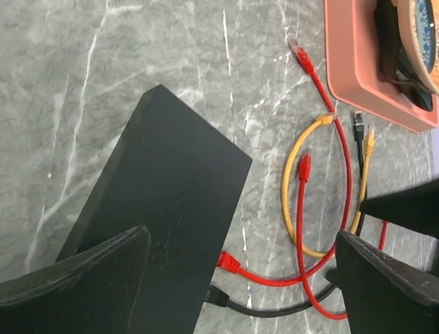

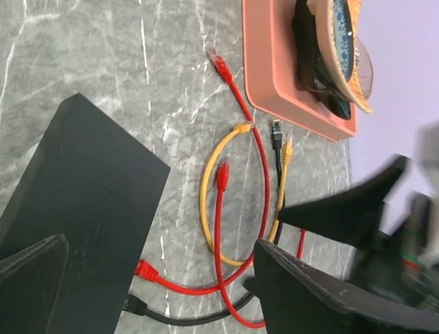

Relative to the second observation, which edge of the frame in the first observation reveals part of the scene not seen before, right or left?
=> Left
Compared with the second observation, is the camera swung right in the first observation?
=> No
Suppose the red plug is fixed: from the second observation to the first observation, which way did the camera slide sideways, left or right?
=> Left
